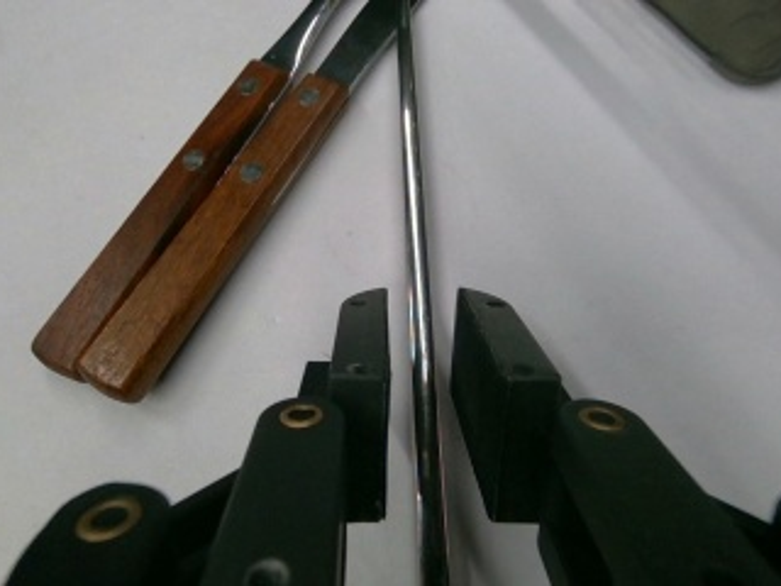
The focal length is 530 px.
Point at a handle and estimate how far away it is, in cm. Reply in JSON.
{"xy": [133, 347], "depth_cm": 11.7}
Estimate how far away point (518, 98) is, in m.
0.144
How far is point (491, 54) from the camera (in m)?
0.151
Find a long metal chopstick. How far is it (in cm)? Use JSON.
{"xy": [421, 313], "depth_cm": 10.7}
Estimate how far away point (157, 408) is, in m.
0.124
